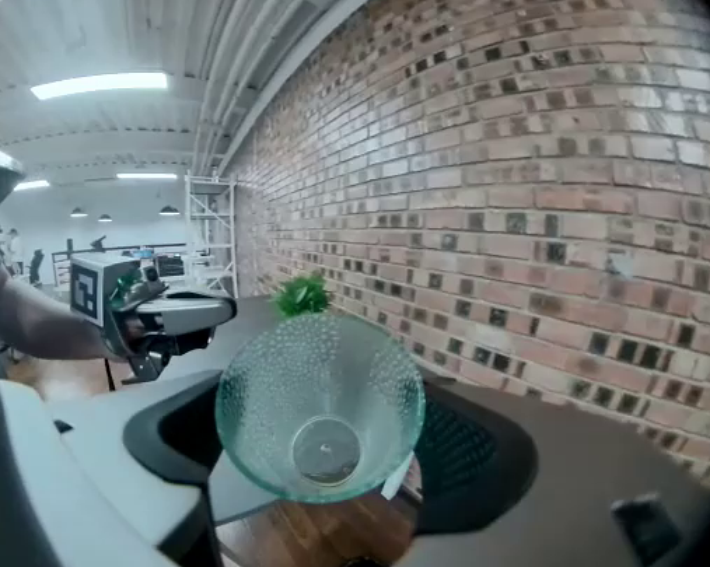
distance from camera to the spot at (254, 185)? It's roughly 69.0 inches from the lens.
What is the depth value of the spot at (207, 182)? Approximately 82.0 inches.
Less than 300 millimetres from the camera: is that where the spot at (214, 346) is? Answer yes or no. no
